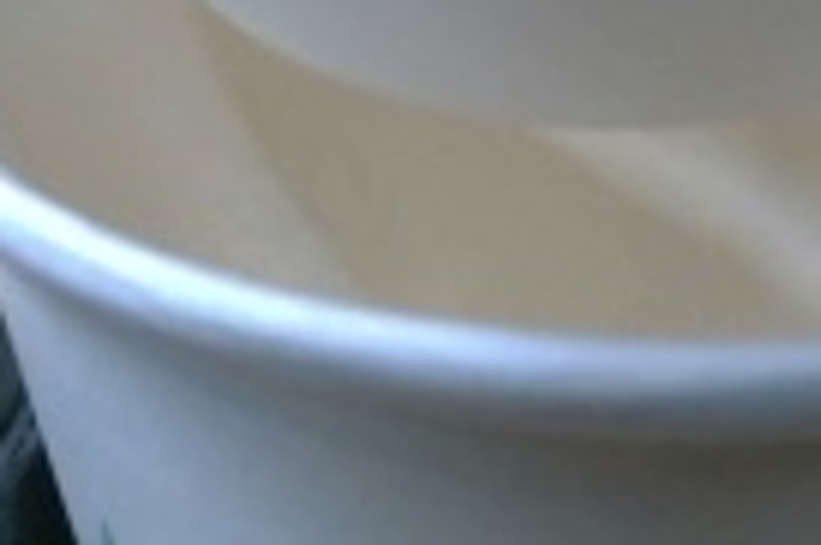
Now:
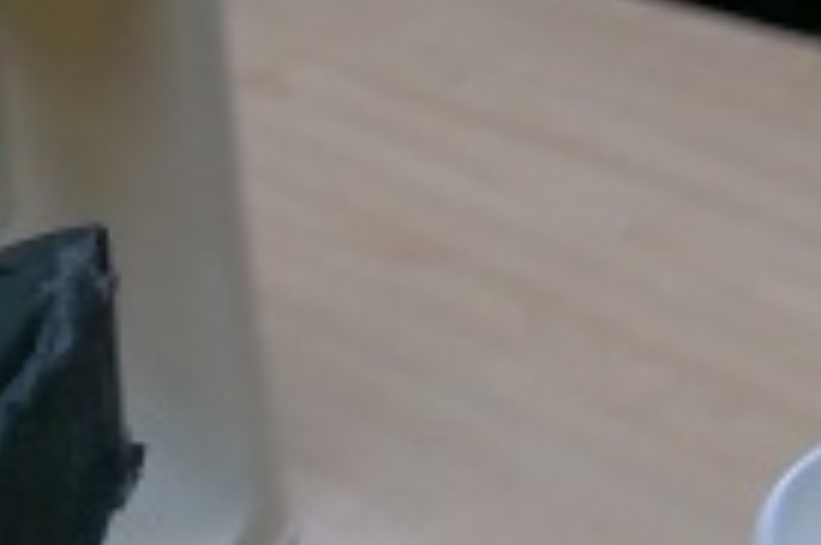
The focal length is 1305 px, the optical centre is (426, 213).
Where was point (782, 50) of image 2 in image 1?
out of view
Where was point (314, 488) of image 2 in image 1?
out of view
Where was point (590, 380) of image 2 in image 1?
out of view
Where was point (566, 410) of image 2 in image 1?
out of view
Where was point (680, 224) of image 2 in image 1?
out of view
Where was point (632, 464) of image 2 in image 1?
out of view
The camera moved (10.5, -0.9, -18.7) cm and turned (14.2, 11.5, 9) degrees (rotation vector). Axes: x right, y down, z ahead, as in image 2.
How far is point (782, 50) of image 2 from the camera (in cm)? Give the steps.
Match in image 1: out of view, so can't triangulate
Depth: about 57.2 cm
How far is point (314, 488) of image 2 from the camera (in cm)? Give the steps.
Match in image 1: out of view, so can't triangulate
Depth: about 34.2 cm
